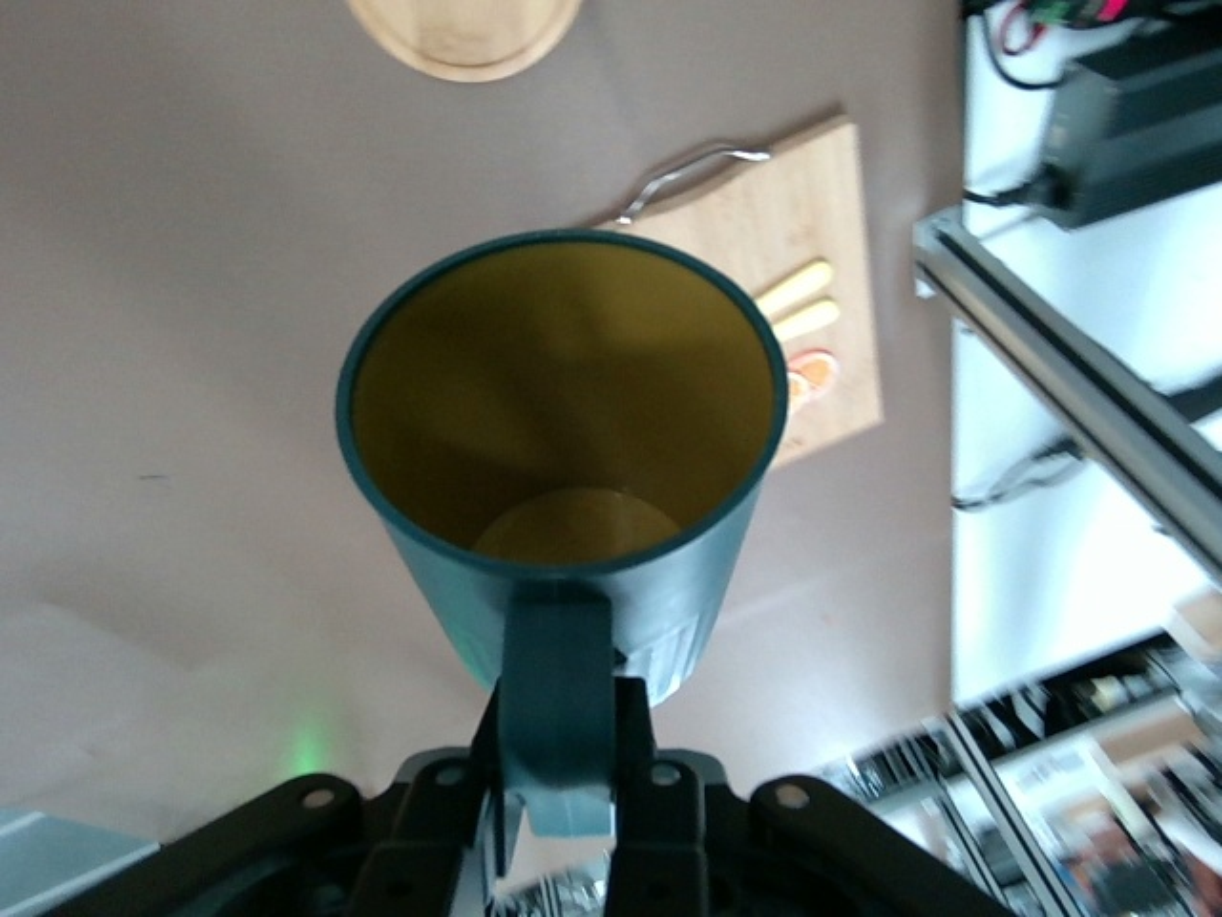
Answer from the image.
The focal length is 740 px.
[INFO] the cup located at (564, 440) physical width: 3.0 inches
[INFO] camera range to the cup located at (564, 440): 7.5 inches
